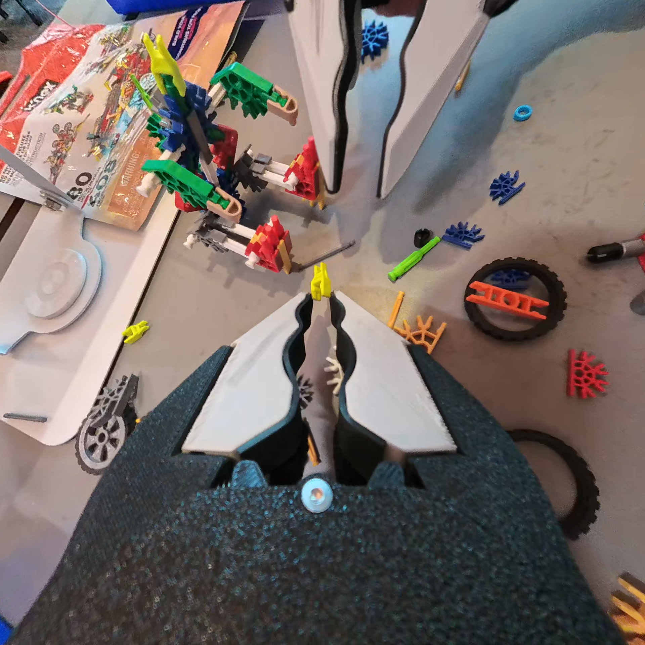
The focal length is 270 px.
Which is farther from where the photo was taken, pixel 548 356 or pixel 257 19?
pixel 257 19

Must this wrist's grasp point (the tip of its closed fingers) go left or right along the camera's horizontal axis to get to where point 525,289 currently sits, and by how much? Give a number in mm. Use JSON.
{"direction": "right", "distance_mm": 109}

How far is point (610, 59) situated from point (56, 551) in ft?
1.55

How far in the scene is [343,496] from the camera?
2.01 inches

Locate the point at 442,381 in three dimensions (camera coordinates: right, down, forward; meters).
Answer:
(0.036, 0.018, 0.081)

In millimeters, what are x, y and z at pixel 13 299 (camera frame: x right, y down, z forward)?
(-278, -21, 243)

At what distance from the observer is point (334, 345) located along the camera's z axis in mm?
163

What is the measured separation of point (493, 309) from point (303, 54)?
5.86 inches

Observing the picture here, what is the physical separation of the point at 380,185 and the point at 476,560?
133mm

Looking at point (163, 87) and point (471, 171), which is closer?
point (163, 87)

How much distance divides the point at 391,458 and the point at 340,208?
0.558 ft

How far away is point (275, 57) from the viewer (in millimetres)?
248

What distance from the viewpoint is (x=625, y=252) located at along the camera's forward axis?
0.439ft

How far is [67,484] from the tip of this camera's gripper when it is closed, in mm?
220

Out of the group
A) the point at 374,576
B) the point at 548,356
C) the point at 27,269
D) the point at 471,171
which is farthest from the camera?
the point at 27,269

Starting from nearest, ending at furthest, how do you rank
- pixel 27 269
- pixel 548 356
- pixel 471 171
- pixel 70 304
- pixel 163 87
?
pixel 163 87
pixel 548 356
pixel 471 171
pixel 70 304
pixel 27 269

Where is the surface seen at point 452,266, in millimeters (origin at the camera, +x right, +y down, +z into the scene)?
(78, -34, 161)

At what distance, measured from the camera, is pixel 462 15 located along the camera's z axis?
89mm

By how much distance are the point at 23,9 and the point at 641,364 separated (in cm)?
422.6

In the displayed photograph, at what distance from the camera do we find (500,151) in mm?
172

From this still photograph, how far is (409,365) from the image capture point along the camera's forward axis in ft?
0.28

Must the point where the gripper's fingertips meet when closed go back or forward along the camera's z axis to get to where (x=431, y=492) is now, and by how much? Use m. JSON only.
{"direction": "back", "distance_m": 0.097}

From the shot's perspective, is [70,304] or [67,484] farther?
[70,304]

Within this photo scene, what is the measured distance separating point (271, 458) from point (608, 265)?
0.19 meters

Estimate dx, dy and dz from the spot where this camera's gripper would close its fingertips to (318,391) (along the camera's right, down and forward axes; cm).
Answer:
(-0.3, 5.7, 1.0)

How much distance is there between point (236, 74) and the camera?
0.13 m

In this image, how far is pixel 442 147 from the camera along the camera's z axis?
0.18 metres
